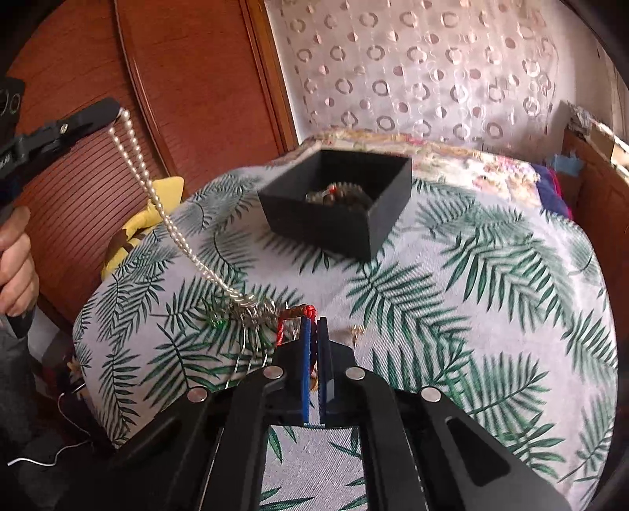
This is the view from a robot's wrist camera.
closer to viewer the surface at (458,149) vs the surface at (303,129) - The surface at (458,149)
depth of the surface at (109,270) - 0.462 meters
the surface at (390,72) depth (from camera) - 1.382 meters
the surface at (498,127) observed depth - 1.231 meters
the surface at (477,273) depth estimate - 0.184 meters
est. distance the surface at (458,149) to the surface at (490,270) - 1.216 meters
